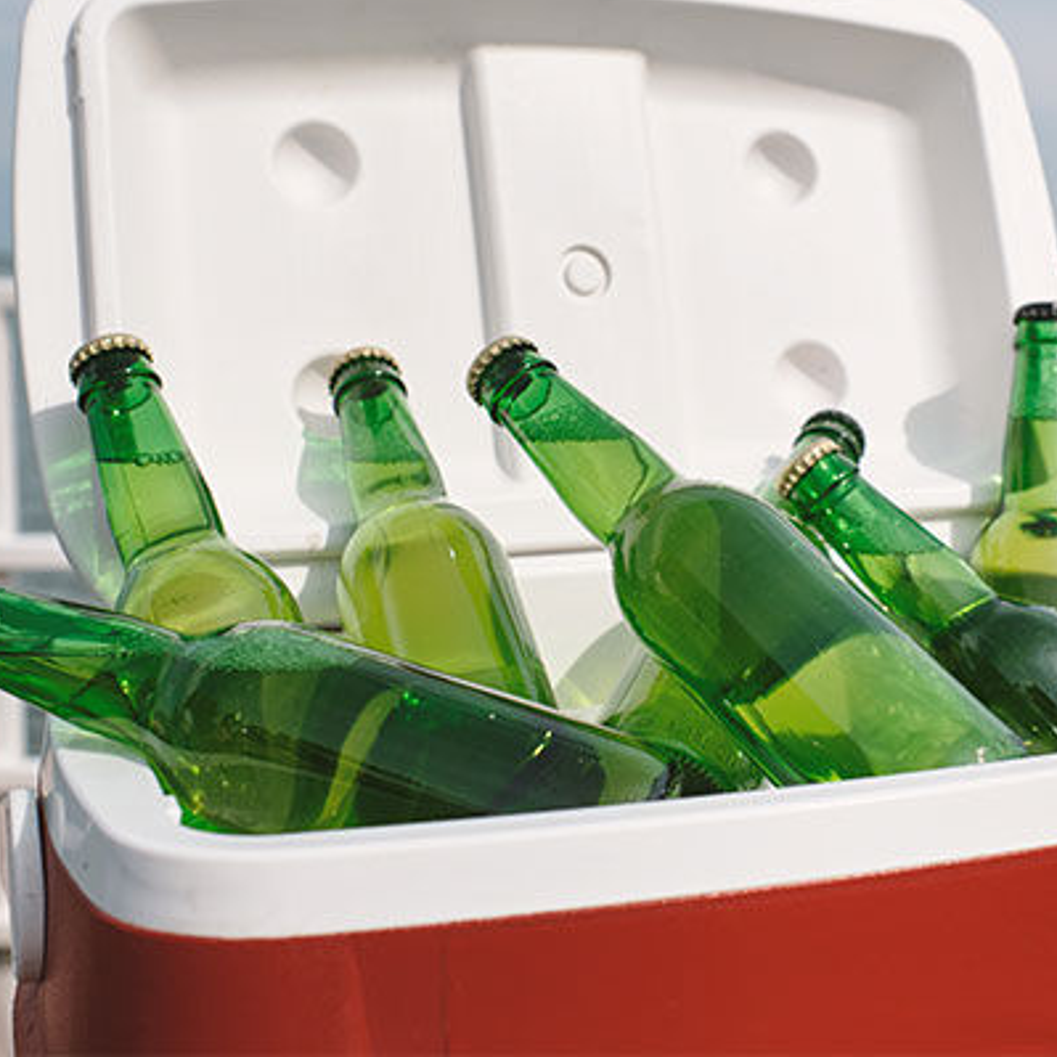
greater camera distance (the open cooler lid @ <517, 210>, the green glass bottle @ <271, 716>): the open cooler lid
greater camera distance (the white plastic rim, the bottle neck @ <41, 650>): the bottle neck
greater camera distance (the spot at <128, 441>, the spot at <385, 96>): the spot at <385, 96>
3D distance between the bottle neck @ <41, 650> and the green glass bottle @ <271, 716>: 76 mm
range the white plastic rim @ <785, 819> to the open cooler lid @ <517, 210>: 469 mm
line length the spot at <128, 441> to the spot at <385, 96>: 252 mm
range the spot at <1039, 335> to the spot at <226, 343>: 337 mm
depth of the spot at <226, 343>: 943 mm
